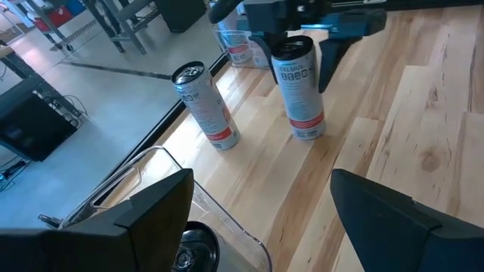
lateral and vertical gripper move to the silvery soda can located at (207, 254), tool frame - 35 mm to the left / 78 mm down
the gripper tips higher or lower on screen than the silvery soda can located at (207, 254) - higher
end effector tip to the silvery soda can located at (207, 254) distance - 92 mm
